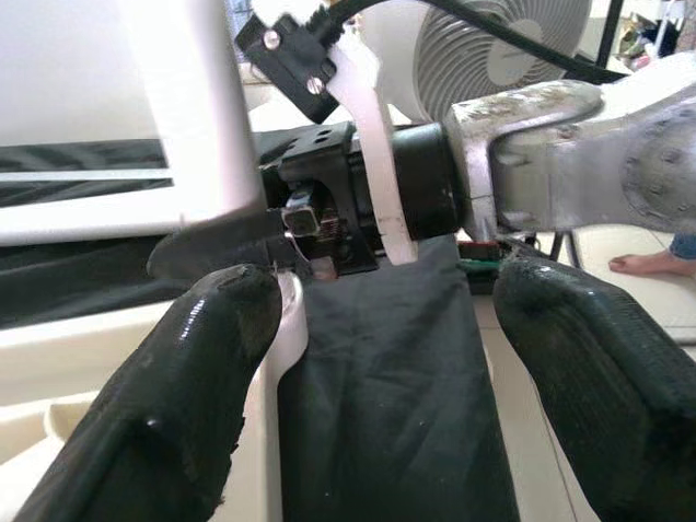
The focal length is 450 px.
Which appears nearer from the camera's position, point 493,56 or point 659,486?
point 659,486

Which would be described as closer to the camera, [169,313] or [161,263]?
[169,313]

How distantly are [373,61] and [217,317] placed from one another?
0.103 metres

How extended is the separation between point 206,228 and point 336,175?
1.90 inches

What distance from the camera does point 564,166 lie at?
13.7 cm

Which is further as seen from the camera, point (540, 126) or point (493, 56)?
point (493, 56)

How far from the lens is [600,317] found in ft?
0.222

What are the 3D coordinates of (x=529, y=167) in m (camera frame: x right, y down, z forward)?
(0.057, -0.029, 0.140)

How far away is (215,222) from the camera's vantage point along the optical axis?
0.153 m

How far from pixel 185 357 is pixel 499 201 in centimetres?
11.7

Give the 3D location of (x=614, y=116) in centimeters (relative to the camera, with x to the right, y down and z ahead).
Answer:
(7.9, -4.3, 13.1)

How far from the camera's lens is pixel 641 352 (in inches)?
2.39

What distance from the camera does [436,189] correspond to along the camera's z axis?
0.497 feet

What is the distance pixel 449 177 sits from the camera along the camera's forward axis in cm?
15.1

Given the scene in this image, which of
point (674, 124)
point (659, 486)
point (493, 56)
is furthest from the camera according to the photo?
point (493, 56)

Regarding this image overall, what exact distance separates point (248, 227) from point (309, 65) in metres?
0.056

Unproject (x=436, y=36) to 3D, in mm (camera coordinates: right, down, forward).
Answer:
(85, -217, 430)

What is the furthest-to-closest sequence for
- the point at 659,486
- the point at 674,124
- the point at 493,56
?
the point at 493,56 > the point at 674,124 > the point at 659,486

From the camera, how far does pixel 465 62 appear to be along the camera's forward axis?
43.9cm

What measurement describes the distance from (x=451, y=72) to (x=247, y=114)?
0.361 meters

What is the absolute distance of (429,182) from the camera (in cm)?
15.1

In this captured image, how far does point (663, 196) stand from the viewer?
5.16 inches

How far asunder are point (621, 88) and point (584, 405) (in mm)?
116
